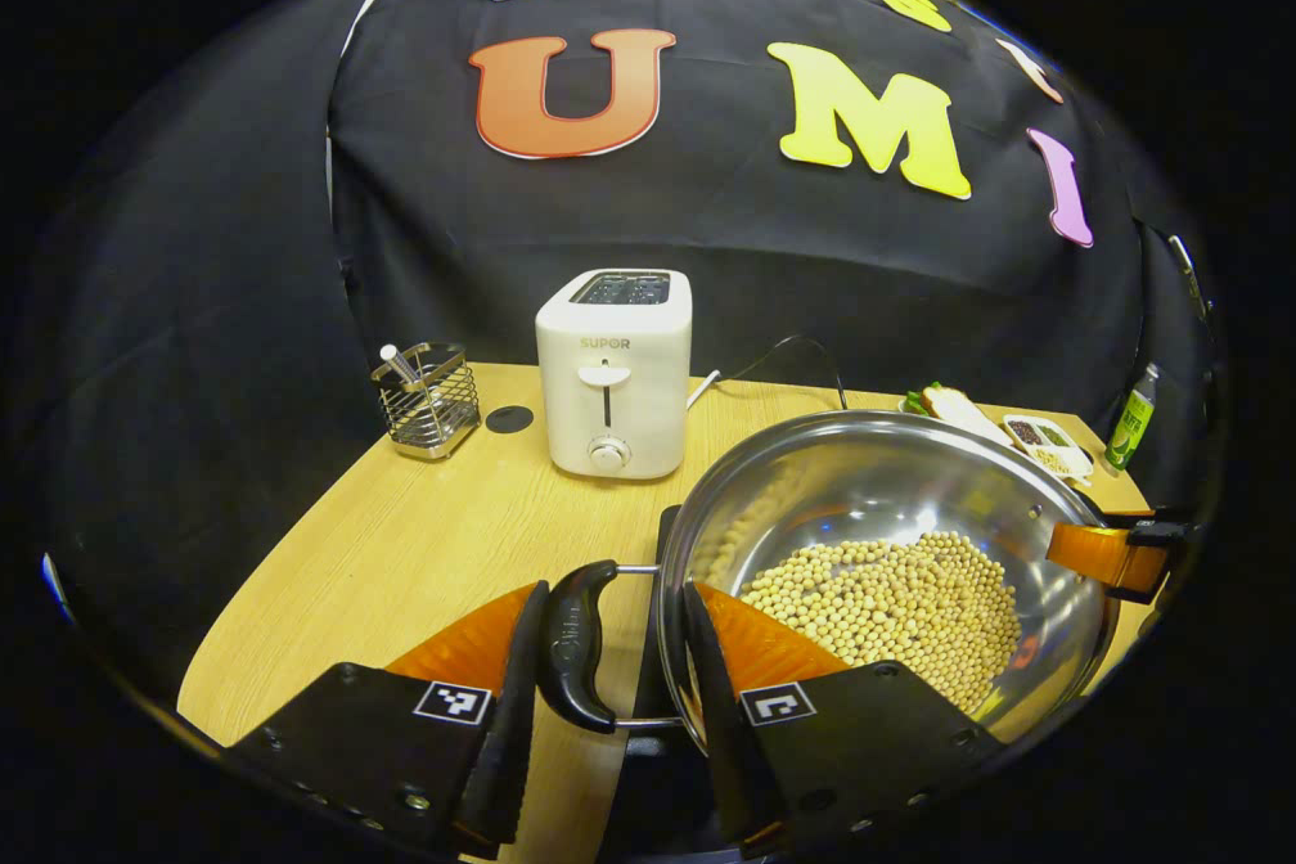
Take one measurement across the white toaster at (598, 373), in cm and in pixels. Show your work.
Actual span ≈ 10.7 cm
Edges: (540, 373), (688, 373)
Span in pixels = 688 - 540 = 148 px
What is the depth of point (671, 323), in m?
0.272
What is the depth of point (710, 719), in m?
0.063
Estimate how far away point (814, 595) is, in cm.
17.4
